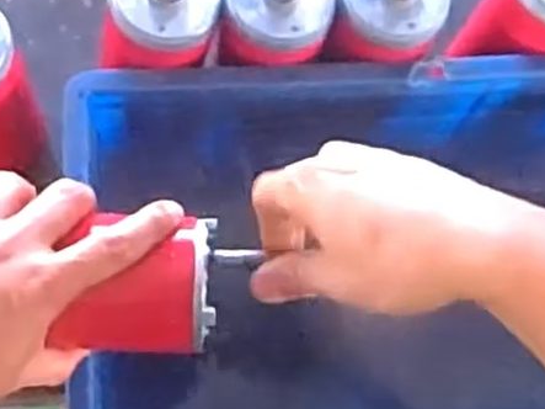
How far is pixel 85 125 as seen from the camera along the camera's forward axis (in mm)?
566

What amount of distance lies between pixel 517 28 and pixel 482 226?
0.268 meters

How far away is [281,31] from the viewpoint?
0.571m

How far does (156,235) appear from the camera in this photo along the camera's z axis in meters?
0.464

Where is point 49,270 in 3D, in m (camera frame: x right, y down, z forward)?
(-0.113, 0.033, 0.434)

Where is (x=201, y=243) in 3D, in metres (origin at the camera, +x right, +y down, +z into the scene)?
(-0.040, 0.021, 0.473)

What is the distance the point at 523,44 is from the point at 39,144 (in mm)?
358

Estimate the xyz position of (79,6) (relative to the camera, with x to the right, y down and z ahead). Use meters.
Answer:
(-0.170, -0.173, 0.746)

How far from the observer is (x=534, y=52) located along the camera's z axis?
614 mm

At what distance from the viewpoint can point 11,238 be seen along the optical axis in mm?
431

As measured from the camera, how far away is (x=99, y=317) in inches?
19.35

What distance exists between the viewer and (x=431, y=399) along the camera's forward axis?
0.659m

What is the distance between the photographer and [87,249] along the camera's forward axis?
445mm

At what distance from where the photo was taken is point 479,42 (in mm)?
632
